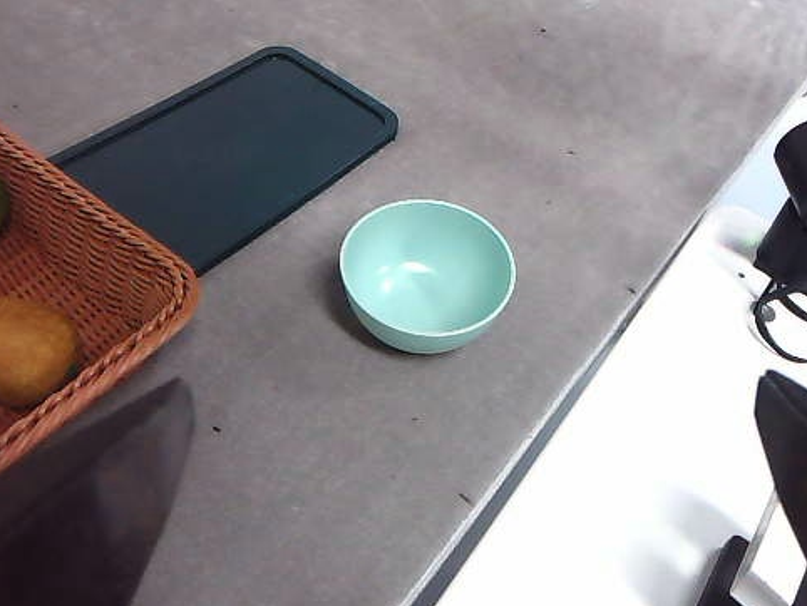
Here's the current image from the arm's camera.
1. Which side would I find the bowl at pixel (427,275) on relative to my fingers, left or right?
Left.
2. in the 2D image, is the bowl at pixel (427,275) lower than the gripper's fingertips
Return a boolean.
False.
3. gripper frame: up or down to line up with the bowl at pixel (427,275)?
Down.
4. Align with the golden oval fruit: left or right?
Left.
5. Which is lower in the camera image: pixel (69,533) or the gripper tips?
Pixel (69,533).
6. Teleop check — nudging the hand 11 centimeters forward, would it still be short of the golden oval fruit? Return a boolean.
True
